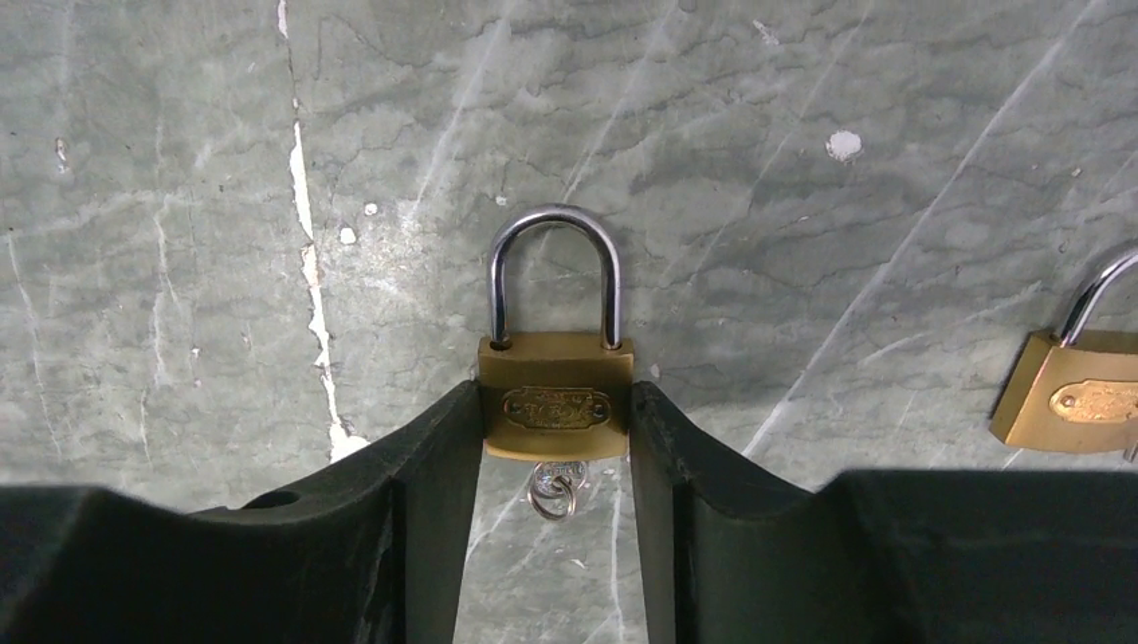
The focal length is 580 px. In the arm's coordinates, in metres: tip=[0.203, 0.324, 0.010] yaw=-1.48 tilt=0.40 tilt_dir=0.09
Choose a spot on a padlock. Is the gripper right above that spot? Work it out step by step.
Padlock: pixel (554, 376)
Spot straight below the gripper: (556, 392)
Error right in the picture ~ 0.001 m
Error up in the picture ~ 0.010 m
Picture right, in the arm's axes = (cos(yaw), sin(yaw)) = (cos(-1.48), sin(-1.48)) = (0.091, -0.996)
Picture up, in the arm's axes = (-sin(yaw), cos(yaw)) = (0.996, 0.091)
Move = error right * picture right + error up * picture up = 0.001 * (0.091, -0.996) + 0.010 * (0.996, 0.091) = (0.010, 0.000) m
New position = tip + move = (0.203, 0.324) + (0.010, 0.000) = (0.213, 0.324) m
Distance to move = sqrt(0.010**2 + 0.000**2) = 0.010 m
Lined up (within 0.02 m)? 0.010 < 0.02, so yes
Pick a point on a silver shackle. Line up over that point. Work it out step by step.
Silver shackle: pixel (554, 213)
Spot straight below the gripper: (556, 392)
Error right in the picture ~ 0.001 m
Error up in the picture ~ 0.046 m
Picture right, in the arm's axes = (cos(yaw), sin(yaw)) = (cos(-1.48), sin(-1.48)) = (0.091, -0.996)
Picture up, in the arm's axes = (-sin(yaw), cos(yaw)) = (0.996, 0.091)
Move = error right * picture right + error up * picture up = 0.001 * (0.091, -0.996) + 0.046 * (0.996, 0.091) = (0.046, 0.003) m
New position = tip + move = (0.203, 0.324) + (0.046, 0.003) = (0.249, 0.327) m
Distance to move = sqrt(0.046**2 + 0.003**2) = 0.046 m
Already lined up (within 0.02 m)? 0.046 >= 0.02, so no
